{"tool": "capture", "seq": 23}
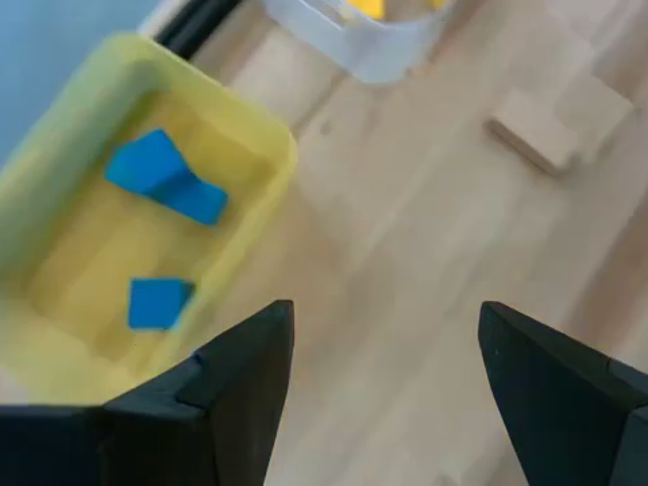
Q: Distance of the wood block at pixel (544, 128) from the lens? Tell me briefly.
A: The wood block at pixel (544, 128) sits about 292 millimetres away.
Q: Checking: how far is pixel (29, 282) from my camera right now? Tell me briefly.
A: Around 294 millimetres.
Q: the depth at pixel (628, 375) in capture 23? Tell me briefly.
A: Roughly 66 millimetres.
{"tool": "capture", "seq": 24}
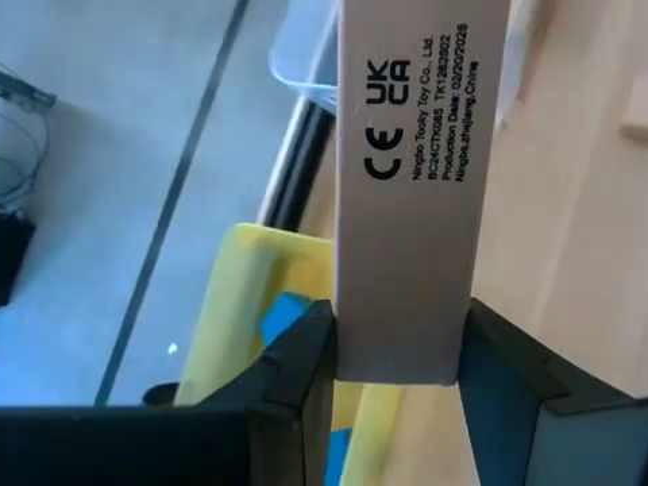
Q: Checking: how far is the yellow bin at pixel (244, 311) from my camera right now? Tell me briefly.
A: Somewhere near 313 millimetres.
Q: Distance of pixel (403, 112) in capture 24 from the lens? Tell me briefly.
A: I'd estimate 77 millimetres.
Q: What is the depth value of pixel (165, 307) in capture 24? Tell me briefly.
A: Roughly 1645 millimetres from the viewpoint.
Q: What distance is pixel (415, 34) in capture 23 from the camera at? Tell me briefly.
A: Maybe 276 millimetres.
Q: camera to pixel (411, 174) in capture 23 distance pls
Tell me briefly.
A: Pixel (411, 174) in capture 23 sits about 302 millimetres away.
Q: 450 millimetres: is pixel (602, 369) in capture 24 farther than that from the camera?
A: No
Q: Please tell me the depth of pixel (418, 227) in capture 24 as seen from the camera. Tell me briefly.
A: About 83 millimetres.
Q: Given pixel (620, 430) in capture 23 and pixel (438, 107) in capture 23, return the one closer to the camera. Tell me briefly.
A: Pixel (620, 430) in capture 23 is closer.
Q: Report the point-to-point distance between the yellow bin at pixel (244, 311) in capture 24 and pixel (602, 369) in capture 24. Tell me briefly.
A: The distance is about 223 millimetres.
